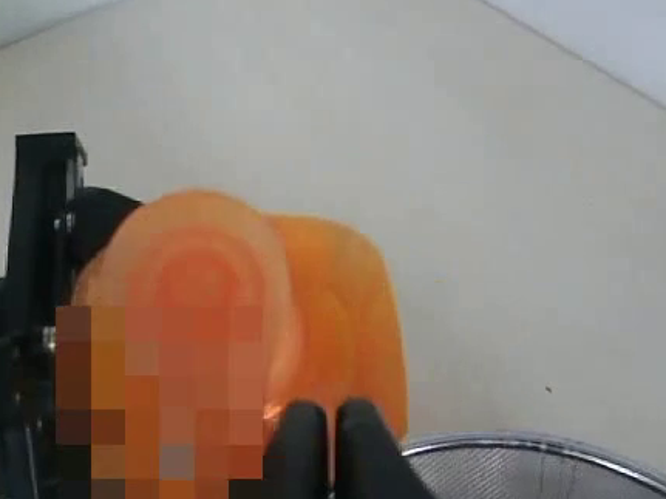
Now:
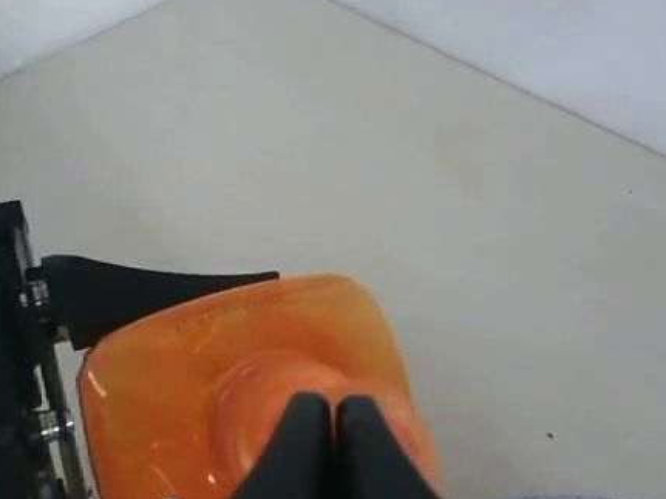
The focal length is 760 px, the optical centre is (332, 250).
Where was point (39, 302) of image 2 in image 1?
[69, 228]
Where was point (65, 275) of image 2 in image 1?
[89, 206]
